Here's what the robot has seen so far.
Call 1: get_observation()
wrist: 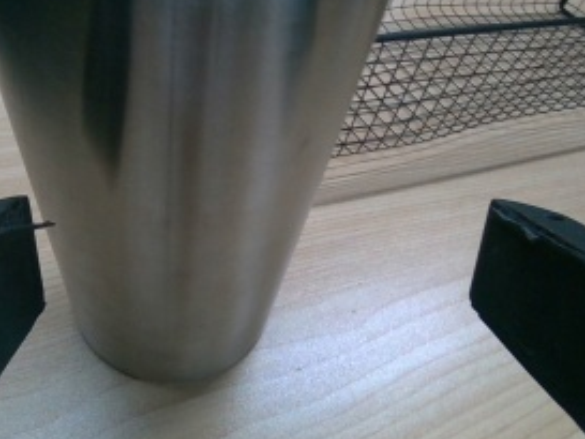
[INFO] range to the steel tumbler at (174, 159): 3.6 inches
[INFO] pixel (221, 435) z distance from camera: 6.8 inches
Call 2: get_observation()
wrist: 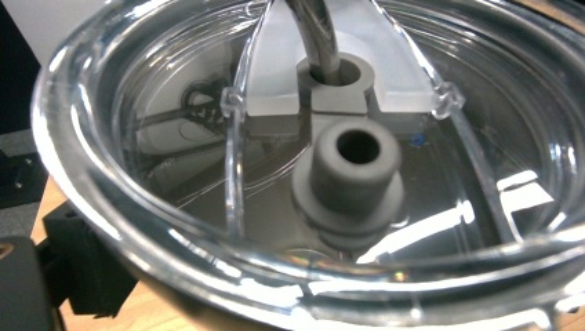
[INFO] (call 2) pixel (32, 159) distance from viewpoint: 48.3 inches
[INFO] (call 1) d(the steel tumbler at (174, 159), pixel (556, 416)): 7.8 inches
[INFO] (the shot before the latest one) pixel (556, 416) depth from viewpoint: 8.2 inches
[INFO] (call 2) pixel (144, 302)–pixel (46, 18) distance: 40.0 inches
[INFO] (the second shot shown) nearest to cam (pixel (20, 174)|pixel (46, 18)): Pixel (46, 18)
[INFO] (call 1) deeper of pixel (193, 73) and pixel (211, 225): Pixel (211, 225)
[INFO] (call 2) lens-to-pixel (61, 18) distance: 35.6 inches
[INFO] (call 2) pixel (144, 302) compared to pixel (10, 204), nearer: Pixel (144, 302)
